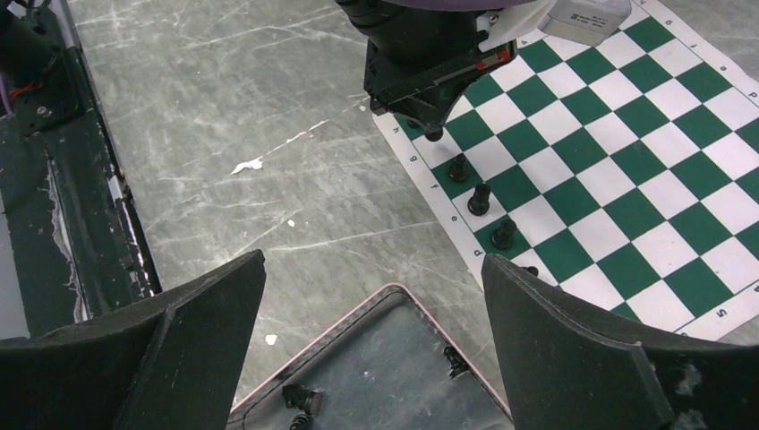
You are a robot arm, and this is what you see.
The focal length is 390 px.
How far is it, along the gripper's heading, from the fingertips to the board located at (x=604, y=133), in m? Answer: Something like 0.215 metres.
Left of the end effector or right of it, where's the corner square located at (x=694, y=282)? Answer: I'm going with right.
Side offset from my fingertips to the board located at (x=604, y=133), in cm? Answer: 21.4 centimetres to the right to line up with the board located at (x=604, y=133).
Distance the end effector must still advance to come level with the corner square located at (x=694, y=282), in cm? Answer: Still 7.8 centimetres.
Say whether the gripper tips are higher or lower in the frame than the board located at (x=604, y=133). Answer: In the frame, the gripper tips appear lower than the board located at (x=604, y=133).
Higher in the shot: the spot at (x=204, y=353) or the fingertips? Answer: The fingertips are higher in the shot.
